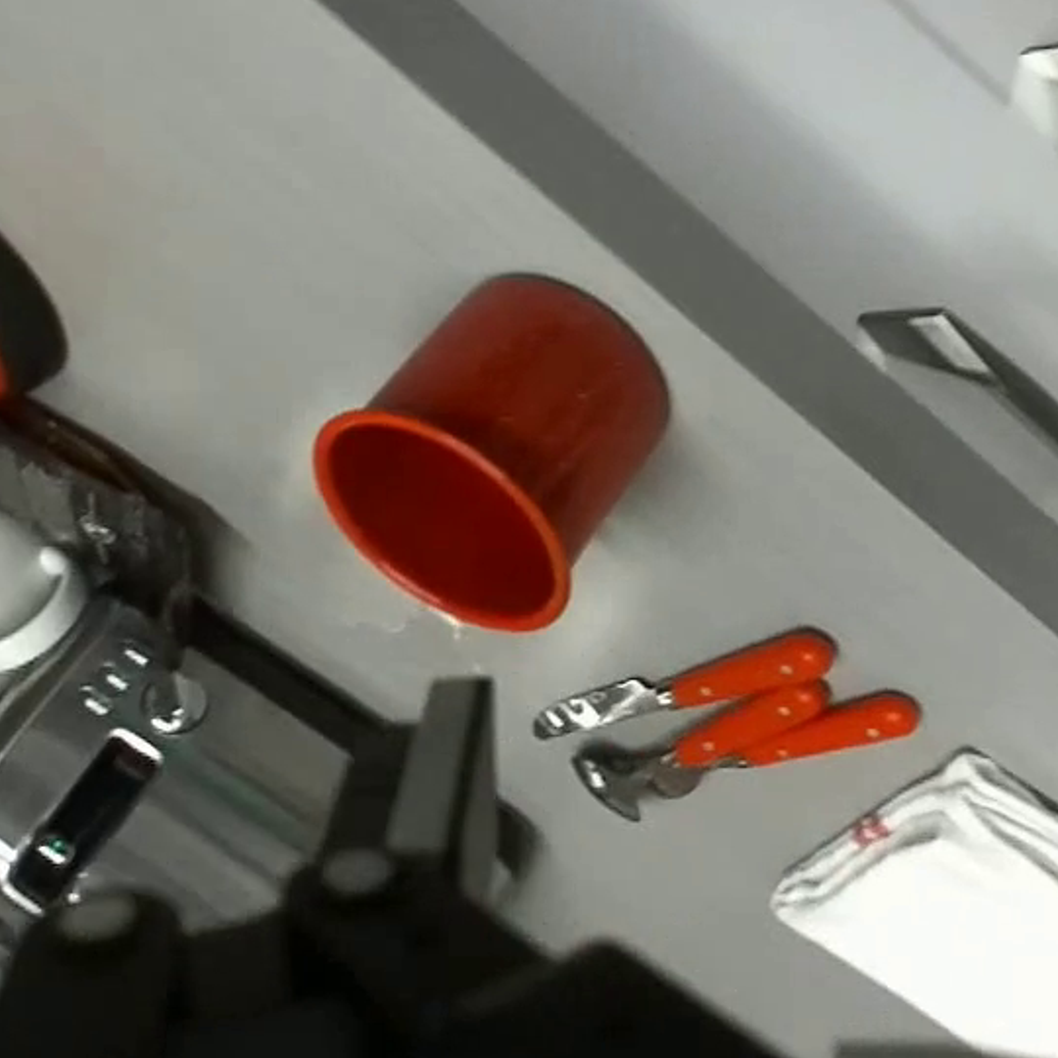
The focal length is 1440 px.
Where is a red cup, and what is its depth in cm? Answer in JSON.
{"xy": [557, 443], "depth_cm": 42.5}
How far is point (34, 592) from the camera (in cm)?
73.1
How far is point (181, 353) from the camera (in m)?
0.610
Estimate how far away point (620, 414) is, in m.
0.448
